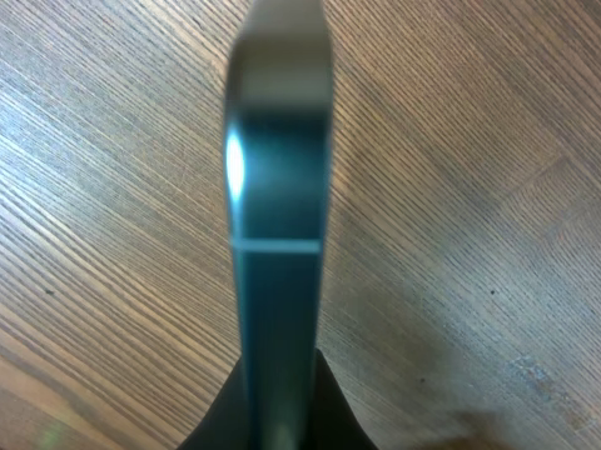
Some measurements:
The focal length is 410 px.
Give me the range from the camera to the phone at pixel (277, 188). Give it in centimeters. 4.4 cm
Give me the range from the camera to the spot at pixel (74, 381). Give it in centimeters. 28.4 cm
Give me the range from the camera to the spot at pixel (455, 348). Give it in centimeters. 27.0 cm
